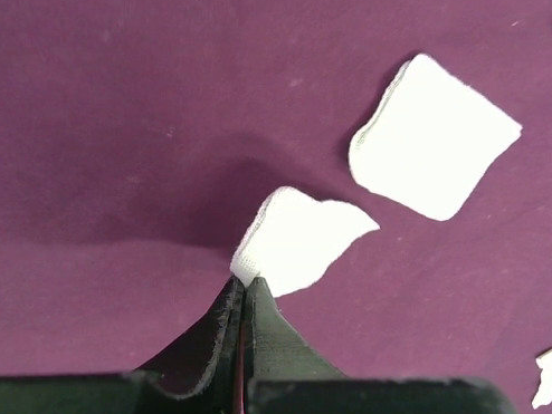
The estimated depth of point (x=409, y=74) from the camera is 140mm.
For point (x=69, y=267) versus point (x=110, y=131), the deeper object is point (x=69, y=267).
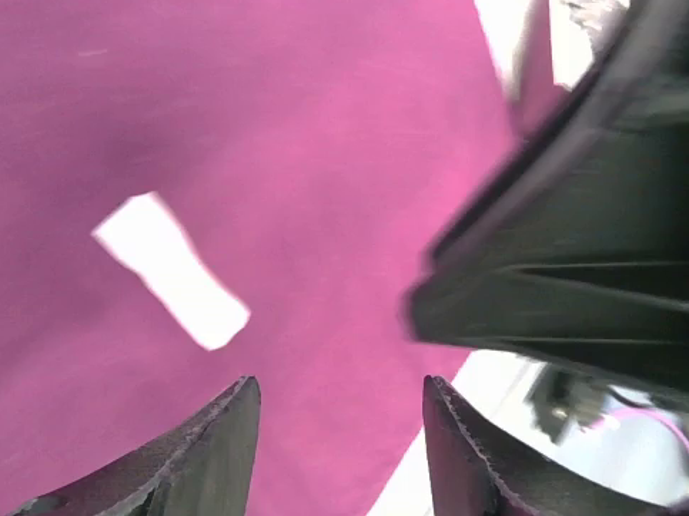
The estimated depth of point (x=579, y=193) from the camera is 106mm.
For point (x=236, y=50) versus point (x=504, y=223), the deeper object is point (x=236, y=50).
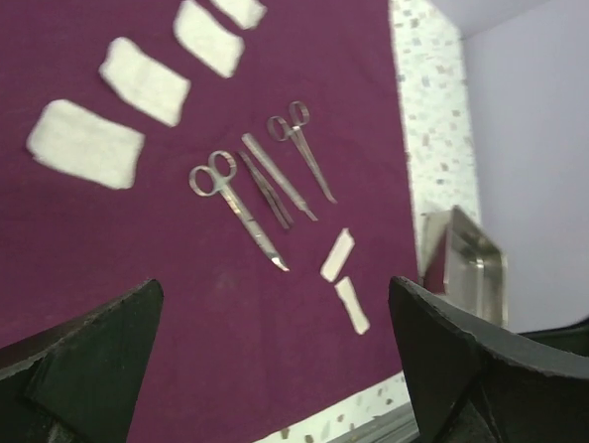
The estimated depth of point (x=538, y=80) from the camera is 759mm.
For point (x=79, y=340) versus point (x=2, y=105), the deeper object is point (x=2, y=105).
